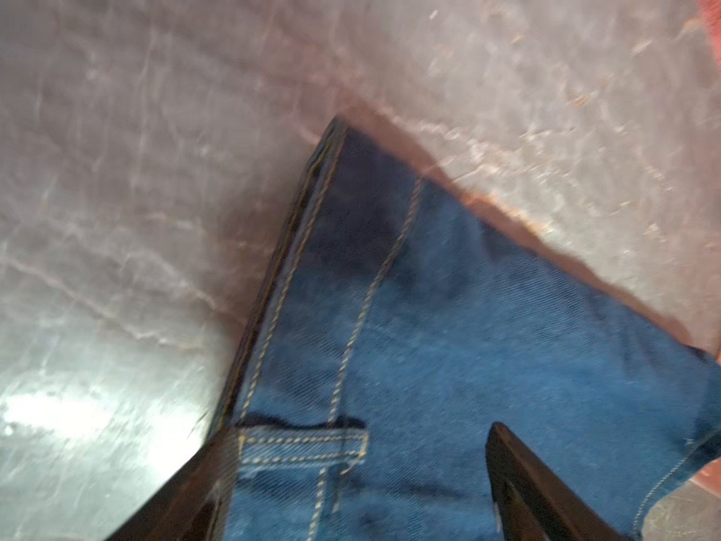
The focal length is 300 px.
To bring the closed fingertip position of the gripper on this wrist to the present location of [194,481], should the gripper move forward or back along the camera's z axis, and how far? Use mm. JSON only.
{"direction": "back", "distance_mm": 22}

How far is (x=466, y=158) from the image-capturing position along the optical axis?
174 millimetres

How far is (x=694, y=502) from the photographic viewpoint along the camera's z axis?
40.2 centimetres

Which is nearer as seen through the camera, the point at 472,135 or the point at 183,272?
the point at 183,272

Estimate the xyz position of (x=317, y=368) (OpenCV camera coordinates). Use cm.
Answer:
(-2.0, 4.2, 14.0)

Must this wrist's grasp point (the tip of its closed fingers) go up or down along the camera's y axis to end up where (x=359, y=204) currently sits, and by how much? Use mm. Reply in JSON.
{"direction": "up", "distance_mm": 79}

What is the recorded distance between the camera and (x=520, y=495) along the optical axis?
77 millimetres

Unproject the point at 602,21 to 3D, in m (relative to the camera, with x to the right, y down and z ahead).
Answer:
(0.168, -0.161, 0.209)

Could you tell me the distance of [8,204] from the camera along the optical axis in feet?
0.33

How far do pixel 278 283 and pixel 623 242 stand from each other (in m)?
0.28

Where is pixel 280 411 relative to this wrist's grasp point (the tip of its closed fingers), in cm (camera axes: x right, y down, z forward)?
(-3.5, 0.7, 3.9)

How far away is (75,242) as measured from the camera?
0.354ft

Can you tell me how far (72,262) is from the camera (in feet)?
0.35

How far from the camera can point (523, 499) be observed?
7.6 centimetres

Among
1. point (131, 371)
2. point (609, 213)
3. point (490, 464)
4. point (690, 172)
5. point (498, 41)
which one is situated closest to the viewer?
point (490, 464)

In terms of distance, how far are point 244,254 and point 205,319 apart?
30mm

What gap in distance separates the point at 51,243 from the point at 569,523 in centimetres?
16.4

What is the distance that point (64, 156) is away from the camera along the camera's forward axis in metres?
0.10

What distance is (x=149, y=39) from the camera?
0.11 meters

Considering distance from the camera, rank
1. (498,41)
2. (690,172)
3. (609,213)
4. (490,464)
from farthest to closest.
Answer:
(690,172) > (609,213) > (498,41) > (490,464)

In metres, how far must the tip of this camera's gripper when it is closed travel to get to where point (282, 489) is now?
0.07

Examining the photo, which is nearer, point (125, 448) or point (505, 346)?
point (125, 448)

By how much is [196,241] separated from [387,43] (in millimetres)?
123

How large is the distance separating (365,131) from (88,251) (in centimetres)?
12.0

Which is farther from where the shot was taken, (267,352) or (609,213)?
(609,213)

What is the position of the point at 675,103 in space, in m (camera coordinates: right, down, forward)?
(0.273, -0.135, 0.261)

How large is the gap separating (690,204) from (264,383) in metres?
0.41
